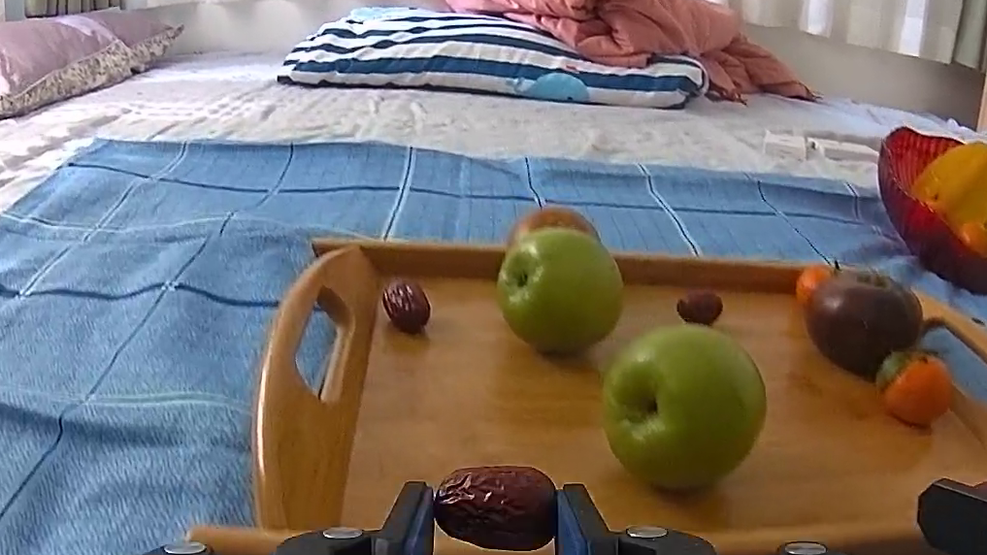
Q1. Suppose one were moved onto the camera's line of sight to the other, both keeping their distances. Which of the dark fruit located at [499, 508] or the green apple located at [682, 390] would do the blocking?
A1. the dark fruit

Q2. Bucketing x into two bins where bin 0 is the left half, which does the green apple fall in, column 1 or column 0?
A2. column 1

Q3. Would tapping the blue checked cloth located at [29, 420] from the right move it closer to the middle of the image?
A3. no

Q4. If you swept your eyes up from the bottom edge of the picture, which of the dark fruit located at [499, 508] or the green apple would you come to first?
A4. the dark fruit

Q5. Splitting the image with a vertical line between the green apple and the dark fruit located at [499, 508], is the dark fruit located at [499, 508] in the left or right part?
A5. left

